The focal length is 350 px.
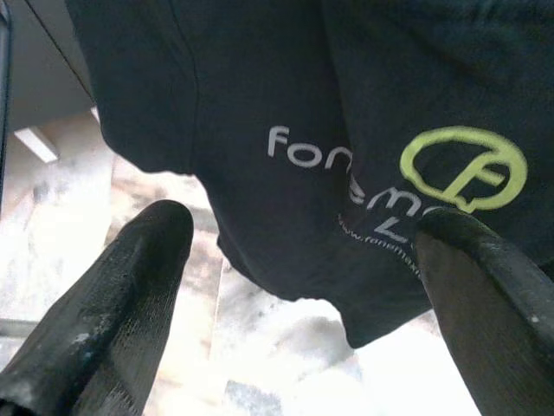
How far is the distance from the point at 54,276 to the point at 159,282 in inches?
37.14

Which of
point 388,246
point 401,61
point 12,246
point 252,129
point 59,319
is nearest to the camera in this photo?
point 59,319

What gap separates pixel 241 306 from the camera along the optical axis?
789mm

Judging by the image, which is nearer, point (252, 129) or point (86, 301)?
point (86, 301)

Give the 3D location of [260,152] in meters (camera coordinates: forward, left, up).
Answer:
(0.215, 0.011, 0.036)

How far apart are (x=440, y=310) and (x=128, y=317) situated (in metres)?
0.073

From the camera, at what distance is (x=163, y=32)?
155 mm

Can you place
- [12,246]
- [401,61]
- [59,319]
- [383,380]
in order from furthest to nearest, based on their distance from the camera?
[12,246]
[383,380]
[401,61]
[59,319]

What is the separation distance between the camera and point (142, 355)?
0.218 feet

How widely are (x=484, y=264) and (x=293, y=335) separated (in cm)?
73.1

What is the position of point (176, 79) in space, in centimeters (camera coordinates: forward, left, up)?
(17.7, 5.1, 6.6)

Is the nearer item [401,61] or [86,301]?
[86,301]

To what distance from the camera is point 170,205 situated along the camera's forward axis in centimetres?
9.4

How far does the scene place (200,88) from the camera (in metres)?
0.180

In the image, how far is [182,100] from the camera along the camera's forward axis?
0.191 m

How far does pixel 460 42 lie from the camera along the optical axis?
100 mm

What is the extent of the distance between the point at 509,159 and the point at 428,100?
51 millimetres

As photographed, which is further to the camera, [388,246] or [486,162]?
[388,246]

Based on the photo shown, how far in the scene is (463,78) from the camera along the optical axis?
0.112m

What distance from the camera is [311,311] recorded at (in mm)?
775

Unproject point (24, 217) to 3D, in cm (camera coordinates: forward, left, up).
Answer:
(92.1, 66.8, -1.7)

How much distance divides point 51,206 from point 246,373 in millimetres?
675

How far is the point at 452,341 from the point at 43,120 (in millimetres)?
915
